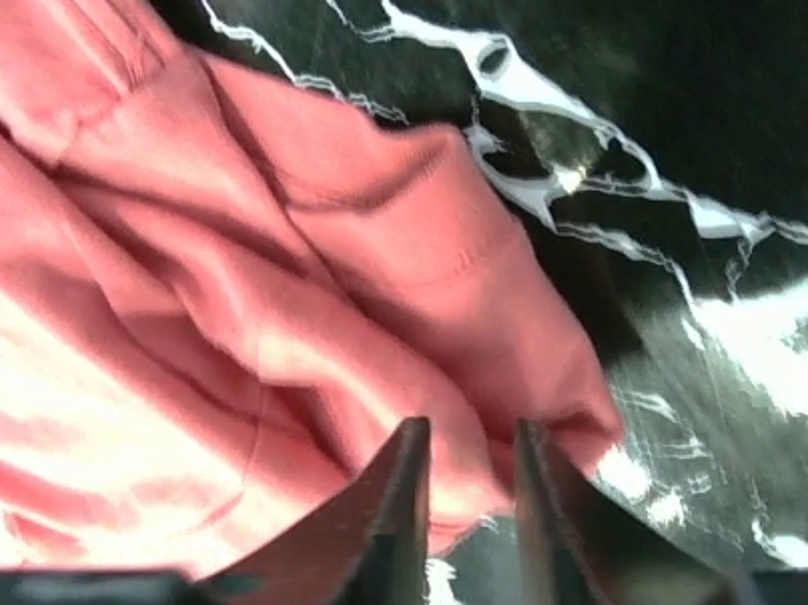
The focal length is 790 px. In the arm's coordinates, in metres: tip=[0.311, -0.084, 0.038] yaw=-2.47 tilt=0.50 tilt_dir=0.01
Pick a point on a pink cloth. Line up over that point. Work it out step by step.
Pink cloth: at (147, 287)
Going straight down, the gripper lands at: (501, 390)
Gap right in the image ≈ -0.073 m
Gap up in the image ≈ 0.017 m
Image right, in the arm's axes = (cos(yaw), sin(yaw)) = (cos(-2.47), sin(-2.47)) = (-0.783, -0.622)
Image up, in the arm's axes = (-sin(yaw), cos(yaw)) = (0.622, -0.783)
Move = gap right * image right + gap up * image up = -0.073 * (-0.783, -0.622) + 0.017 * (0.622, -0.783) = (0.068, 0.032) m
New position = tip + move = (0.311, -0.084) + (0.068, 0.032) = (0.379, -0.052) m
Length of the move = sqrt(0.068^2 + 0.032^2) = 0.075 m
Already lined up (within 0.02 m)? 0.075 >= 0.02, so no
